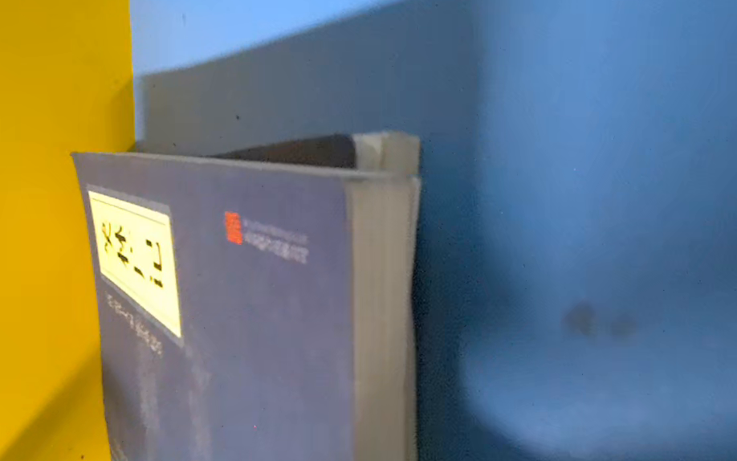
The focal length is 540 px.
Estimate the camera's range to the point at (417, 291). ~102mm.
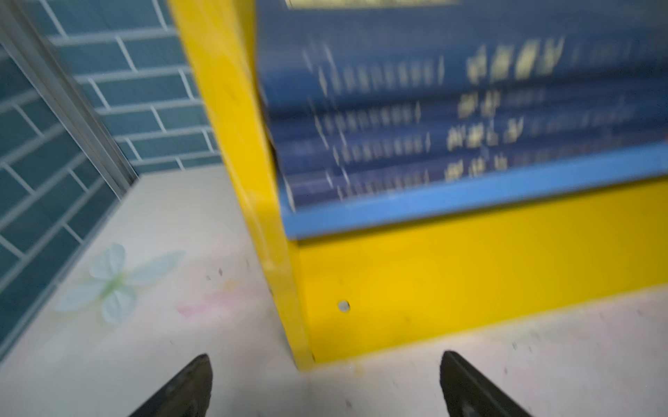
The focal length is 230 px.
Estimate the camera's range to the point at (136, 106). ~361mm.
